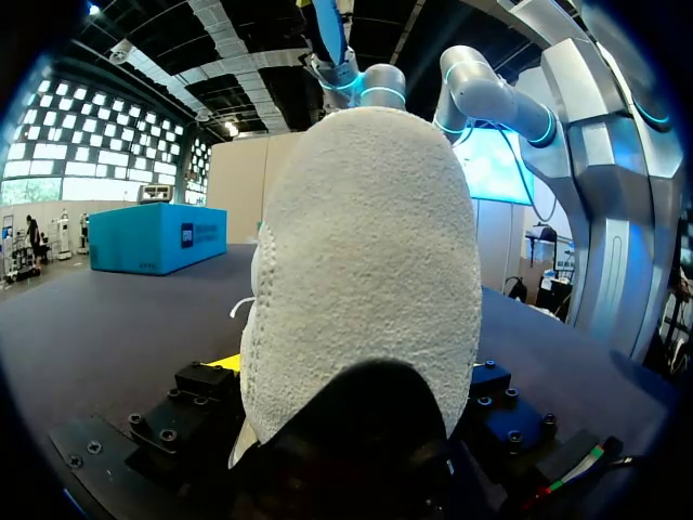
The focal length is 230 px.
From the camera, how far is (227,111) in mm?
5554

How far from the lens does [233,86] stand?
14.289 ft

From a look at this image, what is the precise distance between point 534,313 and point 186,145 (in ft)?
29.95

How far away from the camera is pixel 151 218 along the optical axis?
1.032 ft

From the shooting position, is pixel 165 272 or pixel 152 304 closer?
pixel 152 304

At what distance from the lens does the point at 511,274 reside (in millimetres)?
2183

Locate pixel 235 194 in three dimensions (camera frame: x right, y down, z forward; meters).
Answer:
(-1.272, -0.829, 2.369)

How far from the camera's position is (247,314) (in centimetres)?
23.6

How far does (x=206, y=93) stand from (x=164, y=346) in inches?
303.12

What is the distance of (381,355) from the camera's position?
4.7 centimetres

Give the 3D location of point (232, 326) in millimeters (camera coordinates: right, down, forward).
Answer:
(-110, 60, 201)

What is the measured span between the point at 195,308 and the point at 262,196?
2.40 m

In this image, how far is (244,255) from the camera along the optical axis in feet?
2.15

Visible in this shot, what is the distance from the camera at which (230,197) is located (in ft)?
7.80

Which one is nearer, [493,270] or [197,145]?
[493,270]

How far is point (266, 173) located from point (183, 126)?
6.89 m

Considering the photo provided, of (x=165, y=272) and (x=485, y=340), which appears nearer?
(x=485, y=340)

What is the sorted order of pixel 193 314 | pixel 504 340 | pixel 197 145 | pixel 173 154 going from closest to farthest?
pixel 504 340 < pixel 193 314 < pixel 173 154 < pixel 197 145

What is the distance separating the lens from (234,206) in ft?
7.86

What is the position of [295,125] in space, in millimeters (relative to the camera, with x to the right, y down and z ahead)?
(-1614, -4585, 6355)

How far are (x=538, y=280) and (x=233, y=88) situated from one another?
310.62 inches

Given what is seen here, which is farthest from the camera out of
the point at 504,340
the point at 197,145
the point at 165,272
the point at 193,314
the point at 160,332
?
the point at 197,145

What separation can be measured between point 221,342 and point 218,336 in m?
0.01
